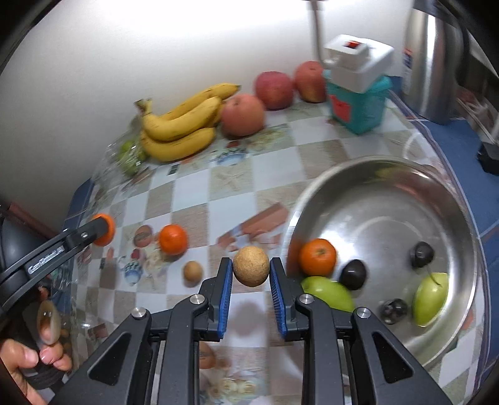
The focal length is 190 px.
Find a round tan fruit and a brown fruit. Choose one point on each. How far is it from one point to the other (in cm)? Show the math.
Round tan fruit: at (250, 260), depth ≈ 11.4 cm
Brown fruit: at (193, 270), depth ≈ 20.4 cm
Offset across the image ≈ 7.3 cm
Depth offset = 20.4 − 11.4 = 9.0 cm
Straight-line distance = √(offset across the image² + depth offset²) = √(7.3² + 9.0²) = 11.6 cm
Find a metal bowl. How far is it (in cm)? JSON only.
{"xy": [373, 206], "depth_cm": 18.5}
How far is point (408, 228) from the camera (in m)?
0.16
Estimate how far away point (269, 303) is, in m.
0.18
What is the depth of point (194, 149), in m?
0.31
